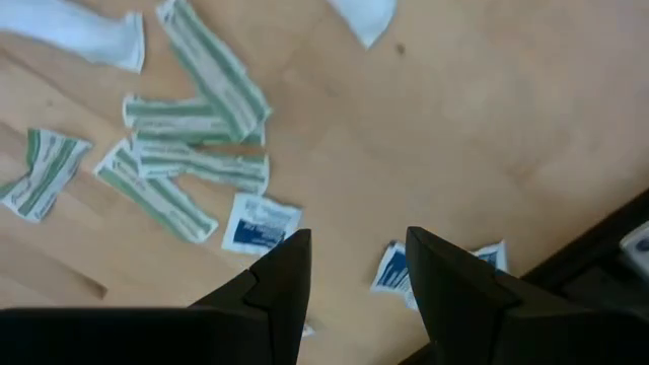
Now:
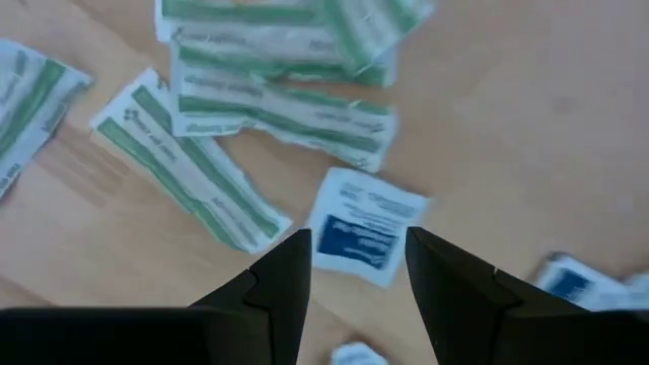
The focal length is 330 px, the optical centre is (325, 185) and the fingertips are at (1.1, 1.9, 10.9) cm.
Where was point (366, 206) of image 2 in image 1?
[262, 214]
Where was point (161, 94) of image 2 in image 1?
[132, 153]
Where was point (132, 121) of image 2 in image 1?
[117, 168]
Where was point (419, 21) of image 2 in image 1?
[266, 116]
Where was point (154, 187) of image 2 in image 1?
[134, 205]
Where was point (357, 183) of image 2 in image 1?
[254, 201]
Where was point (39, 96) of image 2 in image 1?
[63, 156]
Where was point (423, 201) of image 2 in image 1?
[297, 210]
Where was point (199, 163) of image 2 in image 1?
[159, 191]
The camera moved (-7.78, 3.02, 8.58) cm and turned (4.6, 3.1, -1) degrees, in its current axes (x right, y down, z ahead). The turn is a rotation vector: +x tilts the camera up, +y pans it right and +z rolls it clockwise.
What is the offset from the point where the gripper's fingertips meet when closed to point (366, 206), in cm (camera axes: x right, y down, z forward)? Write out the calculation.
Match in image 1: (262, 214)
Lens distortion: small
Corrected for the turn = (262, 214) rotated by (-4.6, -3.1, 1) degrees = (242, 240)
Disparity in x = 242 - 366 = -124 px
Pixels from centre = 242 - 325 = -83 px
Depth = (focal length * move right - pixels from centre * move ahead) / disparity = (330 * (-7.78) - (-83) * 8.58) / (-124) = (-2567.4 - (-712.14)) / (-124) = -1855.26 / (-124) = 15.0 cm
Right of the camera = (x - centre x) * depth / focal length = (366 - 325) * 15.0 / 330 = 1.9 cm
Down from the camera = (y - centre y) * depth / focal length = (206 - 185) * 15.0 / 330 = 1.0 cm
Offset = (right, down, depth) - fingertips = (1.9, 1.0, 15.0) - (1.1, 1.9, 10.9) = (0.8, -0.9, 4.1) cm
Between the fingers? no
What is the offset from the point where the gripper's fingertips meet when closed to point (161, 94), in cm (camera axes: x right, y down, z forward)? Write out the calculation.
Match in image 1: (132, 153)
Lens distortion: small
Corrected for the turn = (132, 153) rotated by (-4.6, -3.1, 1) degrees = (109, 175)
Disparity in y = 175 - 94 = 81 px
Pixels from centre = 175 - 185 = -10 px
Depth = (focal length * move down - pixels from centre * move ahead) / disparity = (330 * 3.02 - (-10) * 8.58) / 81 = (996.6 - (-85.8)) / 81 = 1082.4 / 81 = 13.4 cm
Right of the camera = (x - centre x) * depth / focal length = (161 - 325) * 13.4 / 330 = -6.7 cm
Down from the camera = (y - centre y) * depth / focal length = (94 - 185) * 13.4 / 330 = -3.7 cm
Offset = (right, down, depth) - fingertips = (-6.7, -3.7, 13.4) - (1.1, 1.9, 10.9) = (-7.8, -5.6, 2.5) cm
Between the fingers? no
